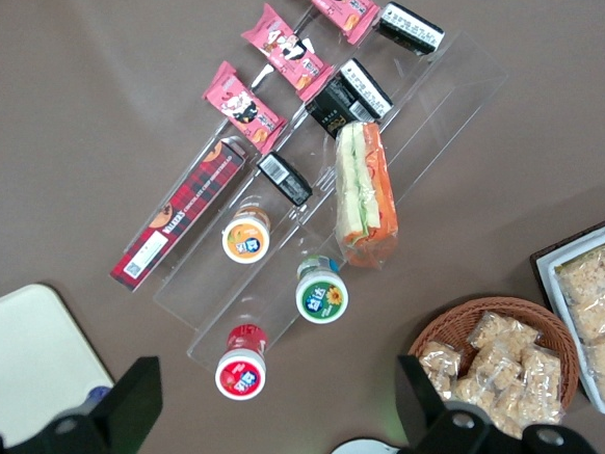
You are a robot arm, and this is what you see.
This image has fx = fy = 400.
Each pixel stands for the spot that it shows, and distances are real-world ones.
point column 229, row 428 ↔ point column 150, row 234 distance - 41 centimetres
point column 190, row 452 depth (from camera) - 73 centimetres
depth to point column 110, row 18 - 57 centimetres
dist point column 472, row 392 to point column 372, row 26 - 56 centimetres
